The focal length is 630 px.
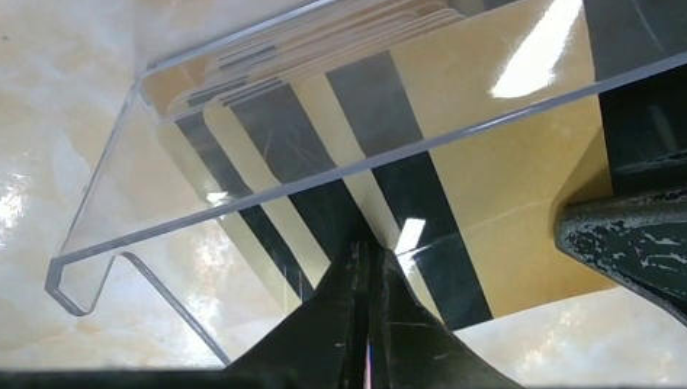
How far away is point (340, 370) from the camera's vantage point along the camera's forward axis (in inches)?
3.03

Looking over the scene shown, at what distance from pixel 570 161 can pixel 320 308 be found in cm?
6.6

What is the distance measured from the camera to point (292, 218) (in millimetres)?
142

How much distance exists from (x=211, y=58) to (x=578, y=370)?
181mm

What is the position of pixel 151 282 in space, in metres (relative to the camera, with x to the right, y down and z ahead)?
(-0.058, 0.026, 0.192)

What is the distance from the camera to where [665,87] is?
136mm

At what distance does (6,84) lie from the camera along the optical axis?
0.15 m

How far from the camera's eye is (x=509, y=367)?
0.763 feet

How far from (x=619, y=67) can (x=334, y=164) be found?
0.155ft

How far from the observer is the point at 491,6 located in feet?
0.39

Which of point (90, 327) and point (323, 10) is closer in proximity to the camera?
point (323, 10)

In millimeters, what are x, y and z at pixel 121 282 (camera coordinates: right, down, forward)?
(-67, 26, 192)

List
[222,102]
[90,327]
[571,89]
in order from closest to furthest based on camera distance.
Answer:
[571,89]
[222,102]
[90,327]

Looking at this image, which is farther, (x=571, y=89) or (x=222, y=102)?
(x=222, y=102)

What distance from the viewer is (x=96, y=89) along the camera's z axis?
0.15m

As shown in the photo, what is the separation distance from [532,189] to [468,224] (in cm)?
1.7

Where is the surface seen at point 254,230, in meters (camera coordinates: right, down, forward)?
(-0.020, 0.008, 0.146)

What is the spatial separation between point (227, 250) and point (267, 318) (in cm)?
3.4

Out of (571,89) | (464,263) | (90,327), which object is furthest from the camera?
(90,327)

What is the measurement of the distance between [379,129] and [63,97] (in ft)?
0.28

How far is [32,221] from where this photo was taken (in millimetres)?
174

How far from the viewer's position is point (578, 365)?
233mm

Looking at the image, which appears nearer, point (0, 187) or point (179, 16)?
point (179, 16)
